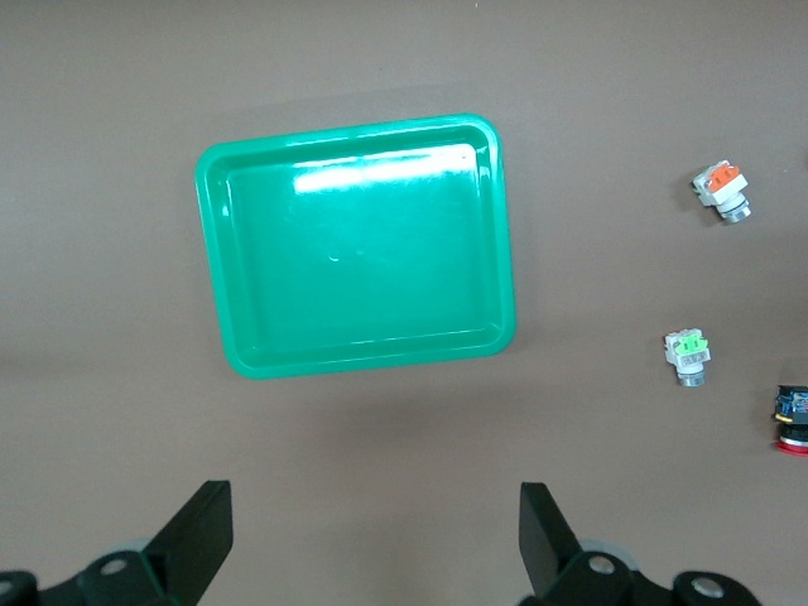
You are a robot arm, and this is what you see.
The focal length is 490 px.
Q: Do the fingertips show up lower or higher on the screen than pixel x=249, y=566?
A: higher
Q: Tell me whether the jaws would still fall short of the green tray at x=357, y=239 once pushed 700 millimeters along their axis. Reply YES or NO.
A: NO
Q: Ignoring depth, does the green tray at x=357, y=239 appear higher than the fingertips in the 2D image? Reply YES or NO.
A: YES
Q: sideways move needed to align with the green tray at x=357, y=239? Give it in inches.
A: 1.9 inches left
